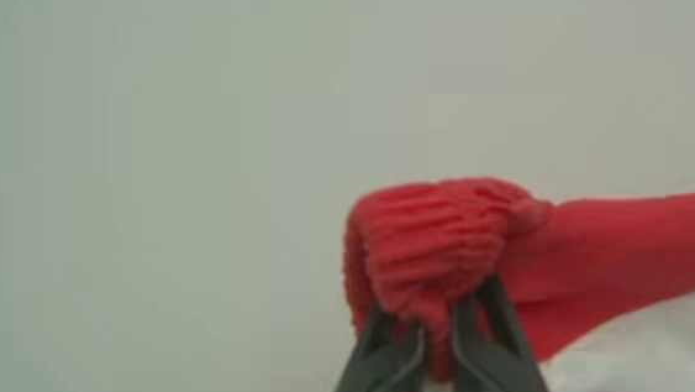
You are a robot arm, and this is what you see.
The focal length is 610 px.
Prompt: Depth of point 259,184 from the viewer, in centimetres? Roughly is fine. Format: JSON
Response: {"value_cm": 28}

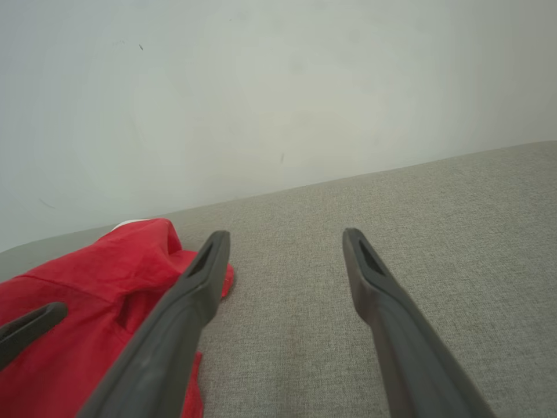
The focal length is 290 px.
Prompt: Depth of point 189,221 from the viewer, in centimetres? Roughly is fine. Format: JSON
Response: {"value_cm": 39}

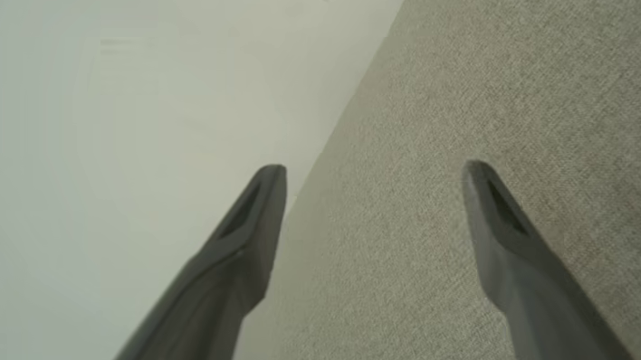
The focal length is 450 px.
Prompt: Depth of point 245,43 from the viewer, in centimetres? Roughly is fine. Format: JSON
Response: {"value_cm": 53}

